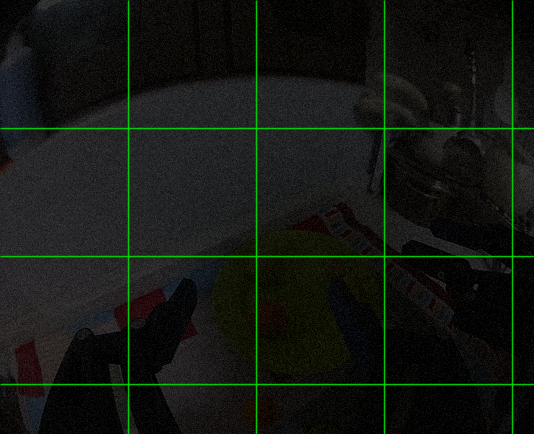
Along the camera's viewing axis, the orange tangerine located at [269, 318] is 20.3 centimeters out.
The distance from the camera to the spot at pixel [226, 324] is 21.7 centimeters.
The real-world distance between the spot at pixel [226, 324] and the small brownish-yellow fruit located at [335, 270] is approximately 15.8 centimeters.
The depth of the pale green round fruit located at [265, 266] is 25.8 centimeters.
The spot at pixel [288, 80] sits 24.4 centimeters from the camera.
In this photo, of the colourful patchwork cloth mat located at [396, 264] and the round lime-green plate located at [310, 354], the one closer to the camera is the round lime-green plate.
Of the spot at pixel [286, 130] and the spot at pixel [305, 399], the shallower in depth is the spot at pixel [305, 399].
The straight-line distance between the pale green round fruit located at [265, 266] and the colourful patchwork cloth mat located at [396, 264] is 22.1 centimeters.
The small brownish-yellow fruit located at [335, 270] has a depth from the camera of 27.0 centimeters.
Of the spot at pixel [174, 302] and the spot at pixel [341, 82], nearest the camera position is the spot at pixel [174, 302].
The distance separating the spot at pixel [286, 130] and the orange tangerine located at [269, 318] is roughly 24.2 centimeters.
